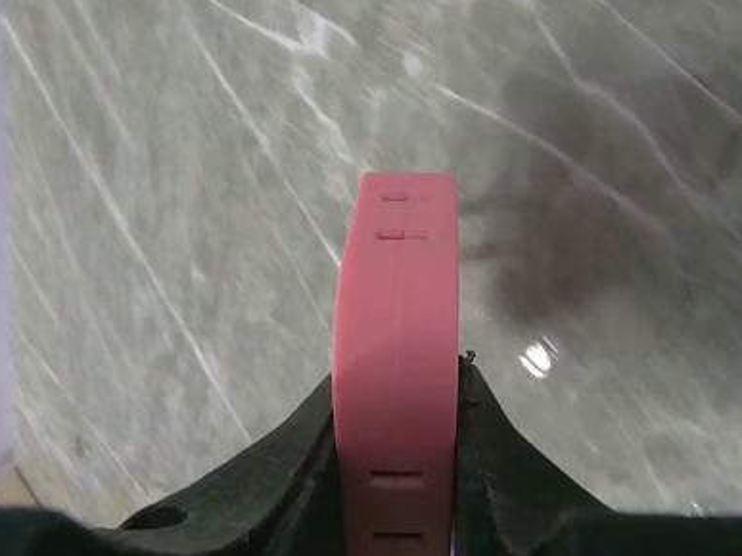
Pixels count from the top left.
(1) Distance of the pink block at (403, 349) from the gripper fingertips?
(A) 357 mm (B) 46 mm (C) 181 mm (D) 91 mm
Solution: (B) 46 mm
